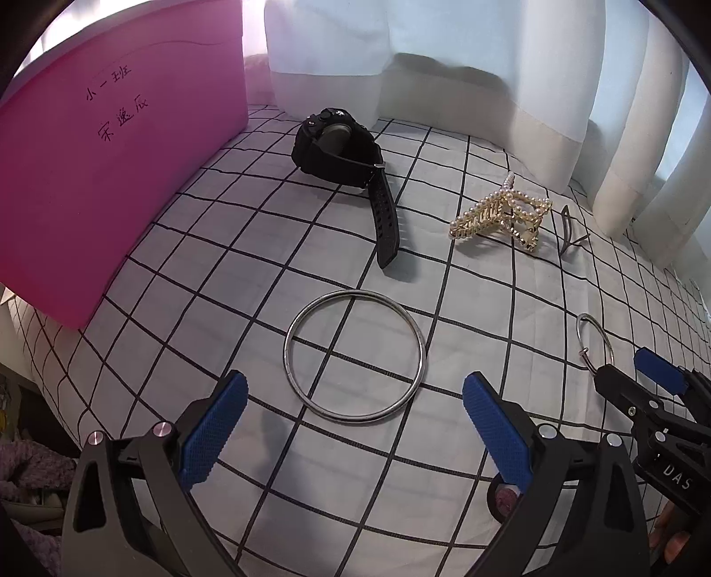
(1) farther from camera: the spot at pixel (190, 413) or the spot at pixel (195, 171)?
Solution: Of the spot at pixel (190, 413) and the spot at pixel (195, 171), the more remote from the camera is the spot at pixel (195, 171).
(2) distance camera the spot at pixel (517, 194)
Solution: The photo places the spot at pixel (517, 194) at a depth of 16.4 cm.
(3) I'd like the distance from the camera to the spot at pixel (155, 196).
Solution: The spot at pixel (155, 196) sits 17.1 cm from the camera.
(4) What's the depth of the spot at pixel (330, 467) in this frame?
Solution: Relative to the camera, the spot at pixel (330, 467) sits at a depth of 10.8 cm.
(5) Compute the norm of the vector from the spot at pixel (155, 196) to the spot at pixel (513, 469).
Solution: Measured point to point, the spot at pixel (155, 196) and the spot at pixel (513, 469) are 28.1 cm apart.
